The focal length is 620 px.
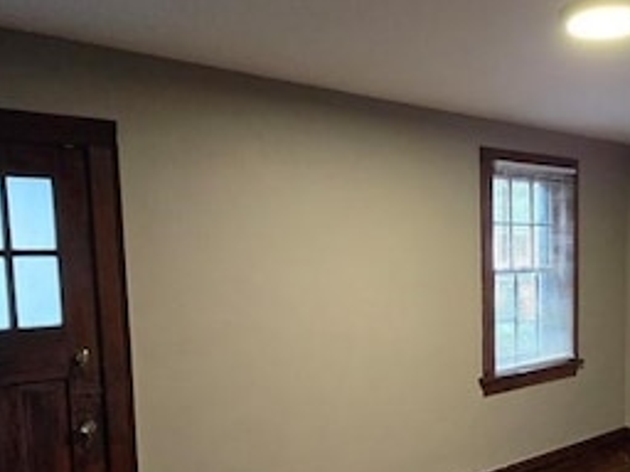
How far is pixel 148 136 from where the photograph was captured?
2825 millimetres

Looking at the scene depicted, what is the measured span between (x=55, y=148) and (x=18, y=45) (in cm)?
37

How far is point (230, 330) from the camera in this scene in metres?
2.95

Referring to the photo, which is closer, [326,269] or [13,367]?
[13,367]

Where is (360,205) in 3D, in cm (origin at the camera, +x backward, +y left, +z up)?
(-329, -27, 14)

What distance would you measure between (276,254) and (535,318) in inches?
73.5

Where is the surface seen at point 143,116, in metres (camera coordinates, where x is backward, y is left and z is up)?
(-2.82, 0.63, 0.45)

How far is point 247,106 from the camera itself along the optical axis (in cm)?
302

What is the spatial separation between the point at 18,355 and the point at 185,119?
112 cm

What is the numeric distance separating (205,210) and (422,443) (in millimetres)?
1732

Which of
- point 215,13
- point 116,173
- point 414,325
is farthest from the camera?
point 414,325

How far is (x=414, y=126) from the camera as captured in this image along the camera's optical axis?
136 inches

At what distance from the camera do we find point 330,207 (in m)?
3.21

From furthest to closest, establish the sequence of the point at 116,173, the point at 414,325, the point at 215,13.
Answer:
the point at 414,325, the point at 116,173, the point at 215,13

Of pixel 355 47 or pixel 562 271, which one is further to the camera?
pixel 562 271

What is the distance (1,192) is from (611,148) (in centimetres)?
366

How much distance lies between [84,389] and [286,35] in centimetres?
155

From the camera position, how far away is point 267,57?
9.04 ft

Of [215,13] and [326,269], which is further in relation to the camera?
[326,269]

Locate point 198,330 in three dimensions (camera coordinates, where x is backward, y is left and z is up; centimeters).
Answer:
(-288, 46, -43)

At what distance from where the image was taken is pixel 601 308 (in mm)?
4158

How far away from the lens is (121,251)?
8.96 feet

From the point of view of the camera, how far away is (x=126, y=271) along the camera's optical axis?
2.75 m
